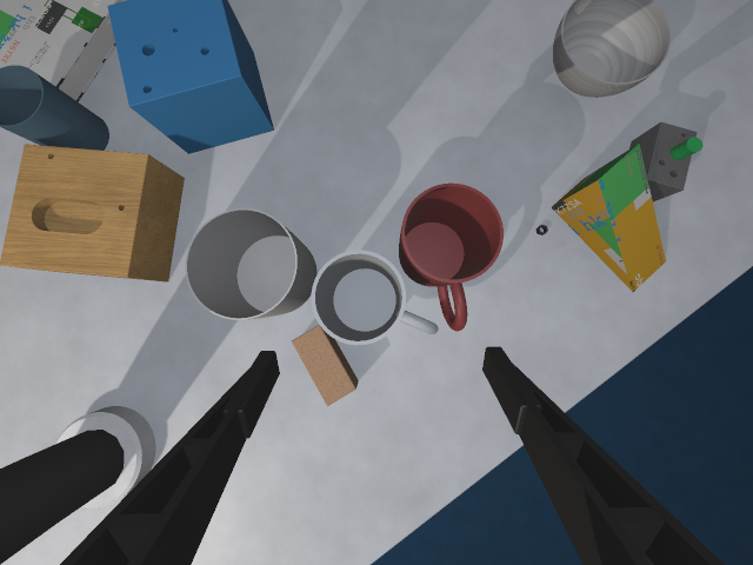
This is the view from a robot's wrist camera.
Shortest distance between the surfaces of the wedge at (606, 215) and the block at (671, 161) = 16 mm
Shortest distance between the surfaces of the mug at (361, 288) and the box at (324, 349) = 12 mm
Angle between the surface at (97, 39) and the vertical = 3°
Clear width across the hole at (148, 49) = 12 mm
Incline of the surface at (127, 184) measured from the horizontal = 0°
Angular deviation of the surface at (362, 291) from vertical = 90°
